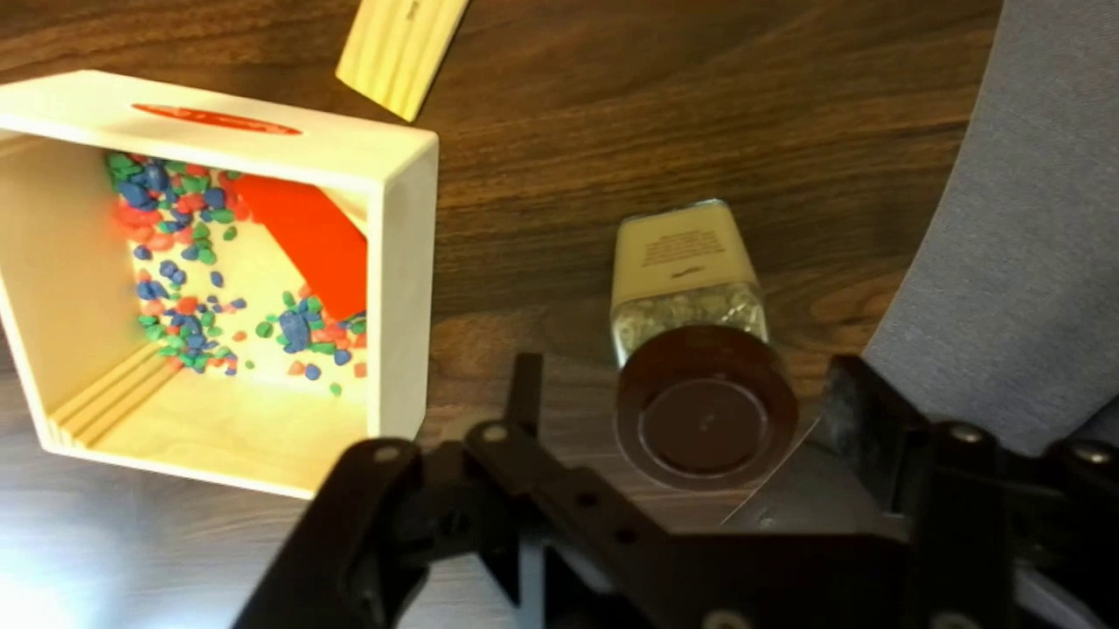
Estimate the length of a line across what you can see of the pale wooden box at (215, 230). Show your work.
Actual size ≈ 14.3 cm
Edge pixels: (172, 473), (239, 97)
Size in the image = √((239 - 172)² + (473 - 97)²) = 382 px
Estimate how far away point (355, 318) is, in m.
0.273
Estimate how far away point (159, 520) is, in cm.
35.3
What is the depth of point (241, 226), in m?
0.258
